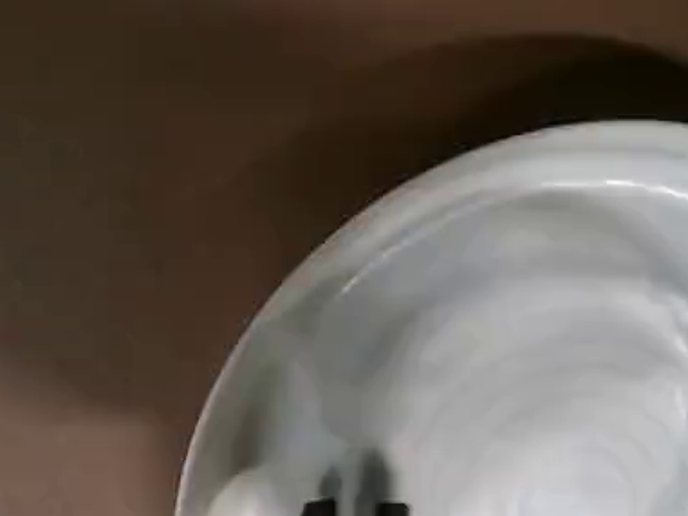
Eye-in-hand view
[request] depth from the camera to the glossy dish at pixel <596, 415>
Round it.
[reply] about 16cm
